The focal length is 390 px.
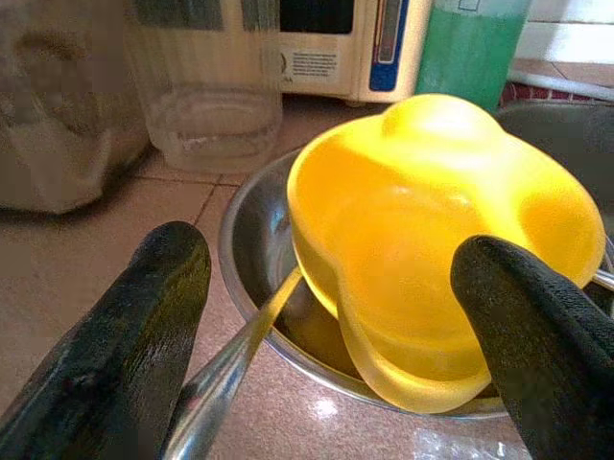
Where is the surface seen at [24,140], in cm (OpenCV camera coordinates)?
(-12.5, -3.9, 16.9)

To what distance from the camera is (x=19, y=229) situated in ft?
0.700

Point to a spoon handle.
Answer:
[229, 364]

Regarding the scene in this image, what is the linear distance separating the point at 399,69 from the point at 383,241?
14.2cm

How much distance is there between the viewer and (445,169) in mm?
181

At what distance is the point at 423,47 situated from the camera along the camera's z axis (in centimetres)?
24.9

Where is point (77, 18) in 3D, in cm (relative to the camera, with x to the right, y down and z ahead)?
(-10.2, -9.2, 16.9)

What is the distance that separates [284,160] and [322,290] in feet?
0.390

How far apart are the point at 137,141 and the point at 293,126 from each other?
0.105 m

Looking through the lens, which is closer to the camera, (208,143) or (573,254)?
(573,254)

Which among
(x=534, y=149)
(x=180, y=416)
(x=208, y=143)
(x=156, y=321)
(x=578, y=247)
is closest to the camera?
(x=156, y=321)

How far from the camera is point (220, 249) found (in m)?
0.167

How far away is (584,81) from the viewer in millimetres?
351

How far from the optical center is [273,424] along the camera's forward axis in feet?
0.447

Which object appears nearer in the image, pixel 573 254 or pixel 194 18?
pixel 573 254

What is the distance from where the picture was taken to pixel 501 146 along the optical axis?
0.563ft

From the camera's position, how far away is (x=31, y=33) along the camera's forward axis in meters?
0.152

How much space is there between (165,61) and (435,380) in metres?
0.213
